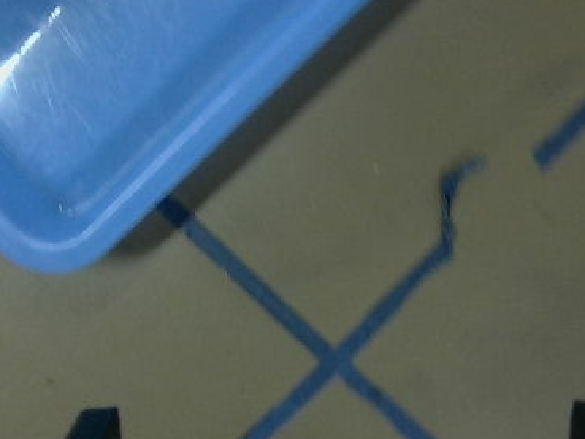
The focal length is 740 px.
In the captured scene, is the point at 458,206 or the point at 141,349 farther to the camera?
the point at 141,349

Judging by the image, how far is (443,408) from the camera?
362 millimetres

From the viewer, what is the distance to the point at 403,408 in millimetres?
364

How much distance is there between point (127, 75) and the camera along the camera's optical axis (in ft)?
1.149

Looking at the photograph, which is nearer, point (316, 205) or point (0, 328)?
point (316, 205)

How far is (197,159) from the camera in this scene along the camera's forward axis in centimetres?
32.1

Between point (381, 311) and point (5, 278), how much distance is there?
188 mm

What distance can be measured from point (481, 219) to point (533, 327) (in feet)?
0.185

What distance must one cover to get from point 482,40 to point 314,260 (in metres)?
0.129

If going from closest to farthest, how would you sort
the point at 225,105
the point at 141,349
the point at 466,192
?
1. the point at 225,105
2. the point at 466,192
3. the point at 141,349

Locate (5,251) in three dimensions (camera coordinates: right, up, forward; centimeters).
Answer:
(-13.0, -1.4, 33.5)

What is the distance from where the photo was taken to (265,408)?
1.216ft

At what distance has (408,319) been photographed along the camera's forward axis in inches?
14.04

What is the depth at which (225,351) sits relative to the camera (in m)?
0.368

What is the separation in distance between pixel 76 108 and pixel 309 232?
0.128m

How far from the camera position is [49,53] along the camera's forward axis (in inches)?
13.87

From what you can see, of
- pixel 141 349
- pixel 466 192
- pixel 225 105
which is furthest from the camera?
pixel 141 349

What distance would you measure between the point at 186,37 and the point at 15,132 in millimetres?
98

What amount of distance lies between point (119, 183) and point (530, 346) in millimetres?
208

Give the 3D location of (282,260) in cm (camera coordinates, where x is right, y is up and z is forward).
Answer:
(-0.5, -2.0, 35.8)

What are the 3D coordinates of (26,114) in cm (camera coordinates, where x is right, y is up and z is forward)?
(-13.1, 5.1, 35.8)

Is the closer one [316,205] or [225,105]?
[225,105]

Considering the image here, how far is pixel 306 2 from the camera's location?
331 mm
